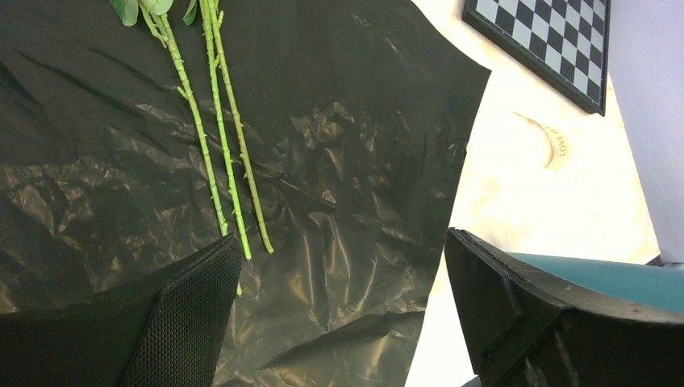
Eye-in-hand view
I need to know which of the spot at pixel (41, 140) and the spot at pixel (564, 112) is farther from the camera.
spot at pixel (564, 112)

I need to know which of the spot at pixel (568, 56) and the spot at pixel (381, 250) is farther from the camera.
spot at pixel (568, 56)

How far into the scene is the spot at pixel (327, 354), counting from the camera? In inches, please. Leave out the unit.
12.9

